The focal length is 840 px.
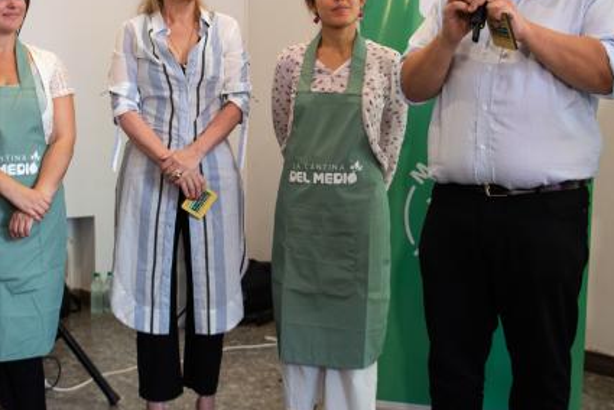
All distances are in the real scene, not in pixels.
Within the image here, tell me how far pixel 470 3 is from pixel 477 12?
25 mm

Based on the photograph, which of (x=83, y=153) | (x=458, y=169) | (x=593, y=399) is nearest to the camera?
(x=458, y=169)

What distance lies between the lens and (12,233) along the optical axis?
7.80ft

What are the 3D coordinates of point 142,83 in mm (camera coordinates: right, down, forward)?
(-506, -375, 2529)

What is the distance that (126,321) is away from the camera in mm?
2512

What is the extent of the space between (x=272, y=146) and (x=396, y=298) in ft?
6.86

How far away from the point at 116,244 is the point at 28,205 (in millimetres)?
316

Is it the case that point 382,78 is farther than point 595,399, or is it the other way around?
point 595,399

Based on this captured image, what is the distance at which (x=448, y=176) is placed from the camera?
2097mm

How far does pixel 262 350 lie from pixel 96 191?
1360mm

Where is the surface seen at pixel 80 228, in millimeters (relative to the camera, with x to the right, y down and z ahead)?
(-1287, 135, 4658)

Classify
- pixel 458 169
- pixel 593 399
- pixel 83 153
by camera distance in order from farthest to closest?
pixel 83 153, pixel 593 399, pixel 458 169

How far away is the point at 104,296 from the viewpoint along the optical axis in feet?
14.8

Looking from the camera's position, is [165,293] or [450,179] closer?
[450,179]

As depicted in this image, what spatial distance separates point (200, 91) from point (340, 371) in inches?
38.0

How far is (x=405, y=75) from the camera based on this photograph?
213 centimetres

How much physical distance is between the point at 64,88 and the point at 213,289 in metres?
0.77

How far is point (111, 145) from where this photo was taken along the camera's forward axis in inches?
180

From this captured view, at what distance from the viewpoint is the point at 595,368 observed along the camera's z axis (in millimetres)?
3710

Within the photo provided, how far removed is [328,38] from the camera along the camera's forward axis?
2579 millimetres

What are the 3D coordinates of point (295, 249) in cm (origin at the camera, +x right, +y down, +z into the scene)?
(-4, 13, 254)

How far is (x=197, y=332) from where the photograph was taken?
102 inches

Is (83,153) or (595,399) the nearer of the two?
(595,399)
